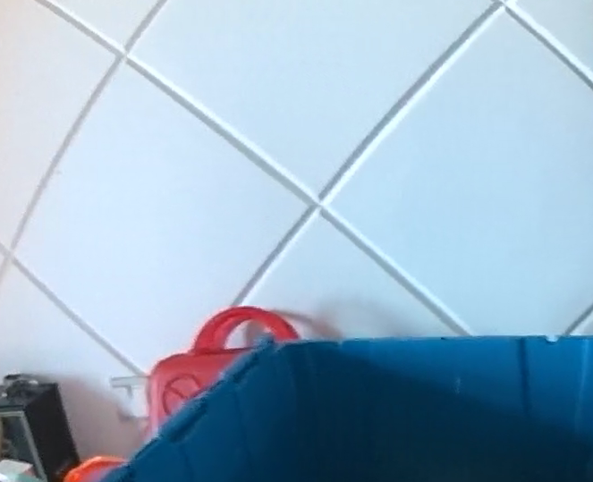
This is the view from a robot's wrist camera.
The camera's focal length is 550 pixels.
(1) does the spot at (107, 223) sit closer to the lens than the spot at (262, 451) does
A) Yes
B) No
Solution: B)
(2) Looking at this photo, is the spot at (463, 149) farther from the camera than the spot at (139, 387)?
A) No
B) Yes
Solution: A)
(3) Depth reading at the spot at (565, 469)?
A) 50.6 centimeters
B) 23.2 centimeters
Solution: A)
